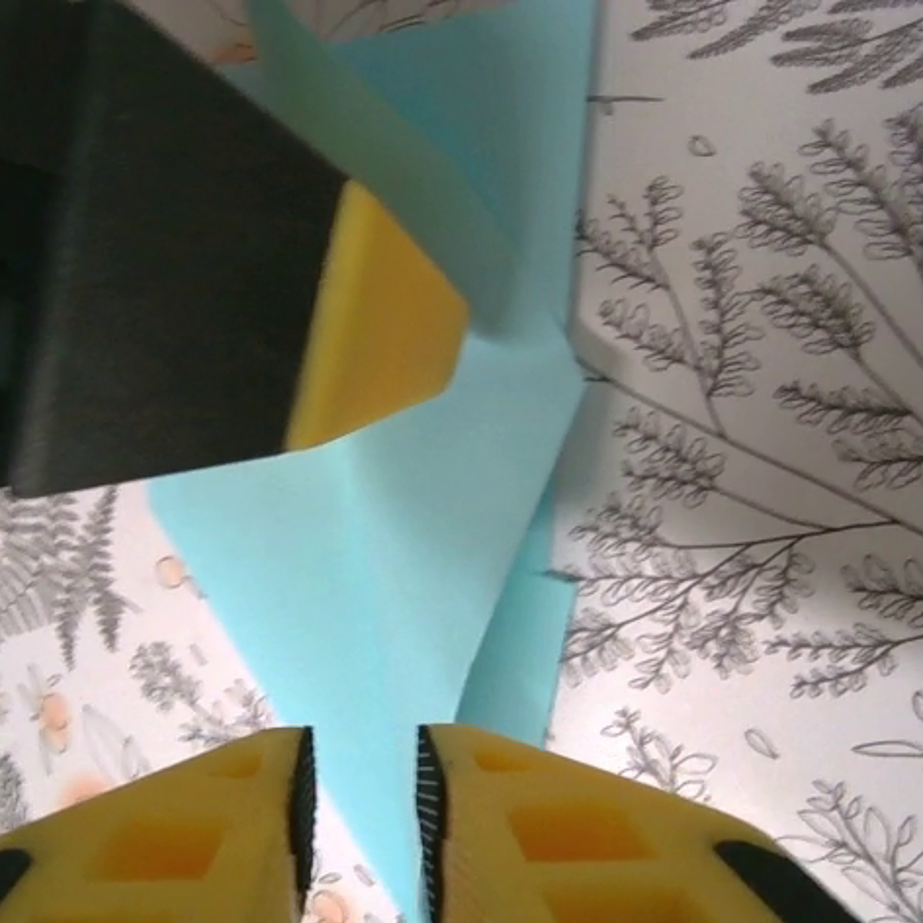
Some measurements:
Q1. Euclidean distance, fingertips → the paper @ 401,568? Answer in a sentence.
A1. I'd put it at 2.6 in.

